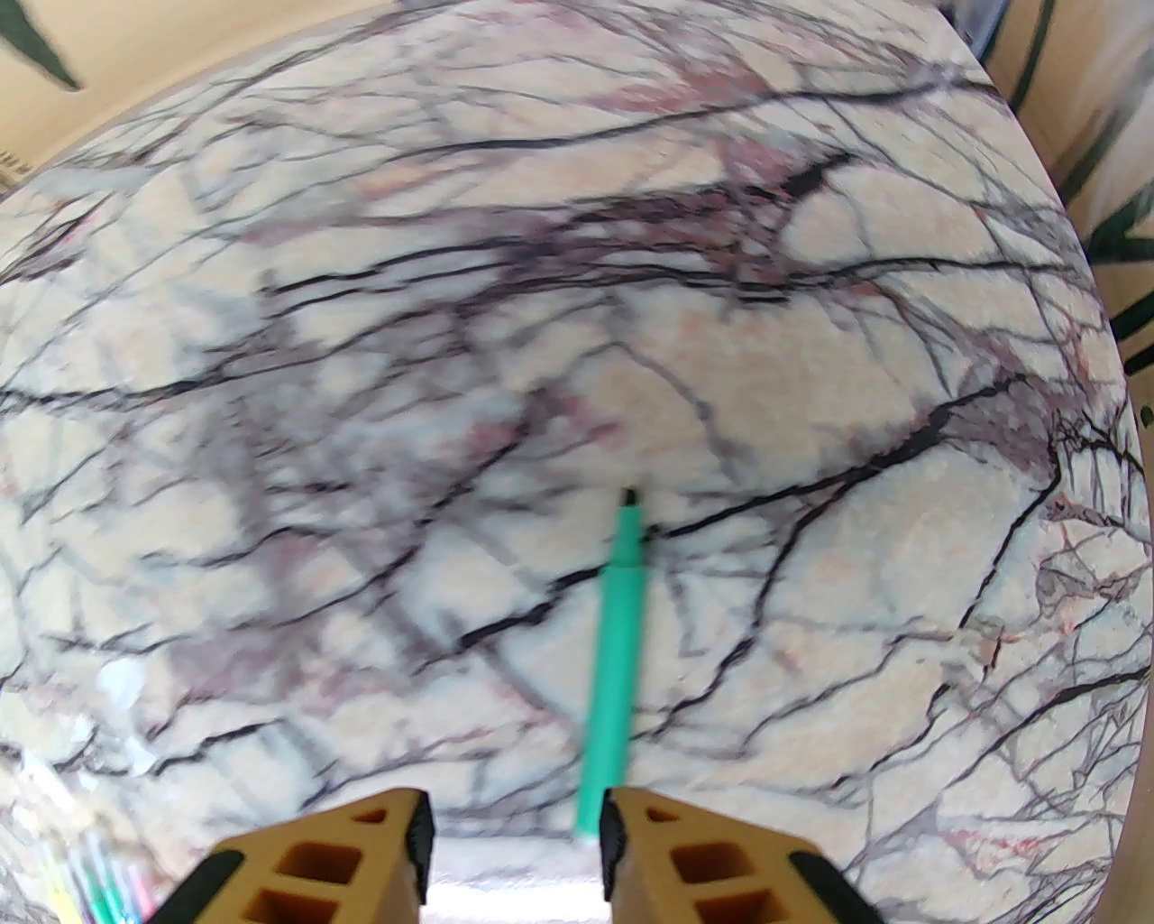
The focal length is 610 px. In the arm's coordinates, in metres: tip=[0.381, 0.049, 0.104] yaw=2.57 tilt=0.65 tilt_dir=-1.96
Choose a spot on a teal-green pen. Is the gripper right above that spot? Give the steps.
Teal-green pen: at (623, 578)
Spot straight below the gripper: (572, 663)
Error right in the picture ≈ 0.016 m
Error up in the picture ≈ 0.028 m
Picture right, in the arm's axes = (cos(yaw), sin(yaw)) = (cos(2.57), sin(2.57)) = (-0.841, 0.541)
Picture up, in the arm's axes = (-sin(yaw), cos(yaw)) = (-0.541, -0.841)
Move = error right × picture right + error up × picture up = 0.016 × (-0.841, 0.541) + 0.028 × (-0.541, -0.841) = (-0.029, -0.015) m
New position = tip + move = (0.381, 0.049) + (-0.029, -0.015) = (0.352, 0.034) m
Length of the move = √((-0.029)² + (-0.015)²) = 0.033 m
Lined up (within 0.02 m)? 0.033 ≥ 0.02, so no
